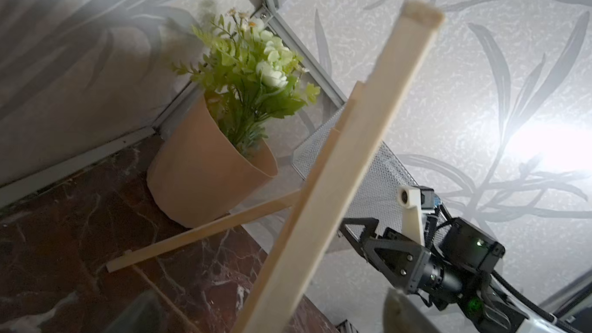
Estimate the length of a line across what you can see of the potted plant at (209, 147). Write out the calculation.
Actual span ≈ 34.3 cm
Edges: (172, 218), (271, 32)
Span in pixels = sqrt((271 - 172)^2 + (218 - 32)^2) = 211 px
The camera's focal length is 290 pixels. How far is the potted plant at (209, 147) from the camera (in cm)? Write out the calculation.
Depth = focal length * actual span / span in pixels = 290 * 34.3 / 211 = 47.1 cm
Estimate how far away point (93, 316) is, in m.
0.32
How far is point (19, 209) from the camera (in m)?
0.33
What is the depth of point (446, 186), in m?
0.73
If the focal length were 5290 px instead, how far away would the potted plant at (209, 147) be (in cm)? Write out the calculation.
Depth = focal length * actual span / span in pixels = 5290 * 34.3 / 211 = 859.9 cm
